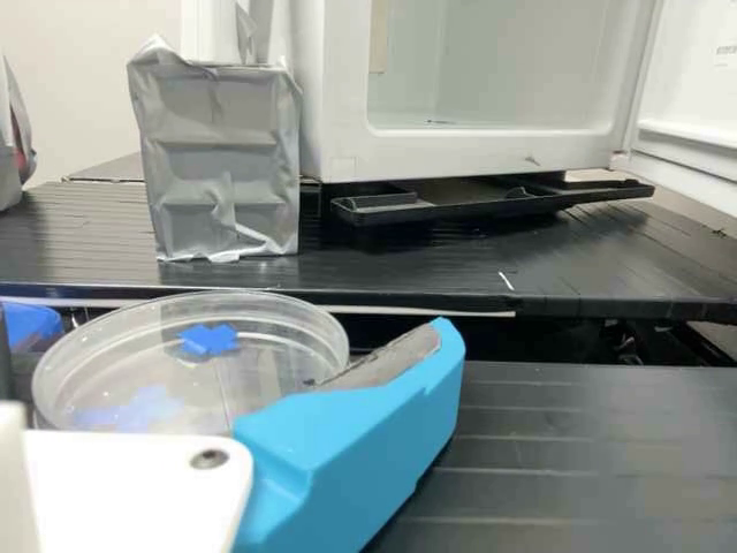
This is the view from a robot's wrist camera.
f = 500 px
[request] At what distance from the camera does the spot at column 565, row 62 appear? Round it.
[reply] 51 centimetres
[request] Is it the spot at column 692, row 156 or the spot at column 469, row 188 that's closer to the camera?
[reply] the spot at column 692, row 156
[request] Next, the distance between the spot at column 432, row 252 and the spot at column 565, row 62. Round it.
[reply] 30 centimetres
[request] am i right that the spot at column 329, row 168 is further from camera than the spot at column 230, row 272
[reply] yep
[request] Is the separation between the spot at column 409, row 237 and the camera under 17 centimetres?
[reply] nope
